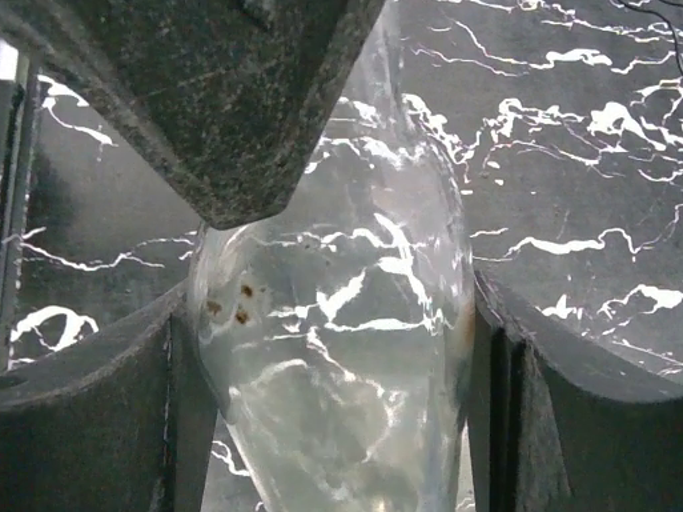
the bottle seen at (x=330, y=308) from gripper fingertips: 46mm
